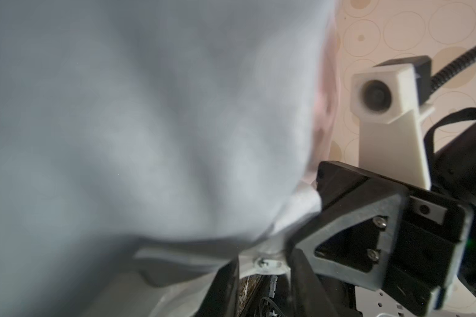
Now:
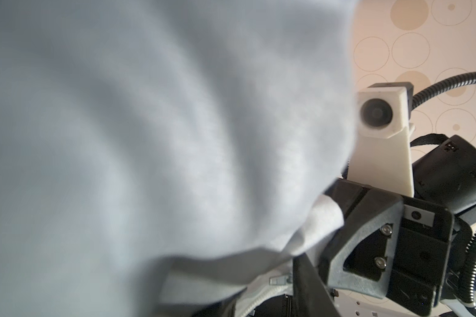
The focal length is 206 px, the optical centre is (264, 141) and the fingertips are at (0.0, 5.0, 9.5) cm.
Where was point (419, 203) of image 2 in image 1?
[430, 196]
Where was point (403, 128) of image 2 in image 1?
[405, 111]
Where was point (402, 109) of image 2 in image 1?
[402, 90]
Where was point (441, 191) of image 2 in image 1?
out of view
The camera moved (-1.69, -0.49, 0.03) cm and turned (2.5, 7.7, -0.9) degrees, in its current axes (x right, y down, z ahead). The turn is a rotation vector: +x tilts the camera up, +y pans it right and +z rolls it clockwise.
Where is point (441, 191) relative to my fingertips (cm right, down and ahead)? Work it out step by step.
Match in image 1: out of view, so can't triangulate
Estimated depth: about 19.3 cm
Right of the camera: about 16.7 cm
Down from the camera: about 4.4 cm
Offset = (right, down, depth) - fingertips = (16.7, 4.4, 19.3) - (0.0, 5.0, 9.5) = (16.7, -0.6, 9.8) cm
Between the fingers? no
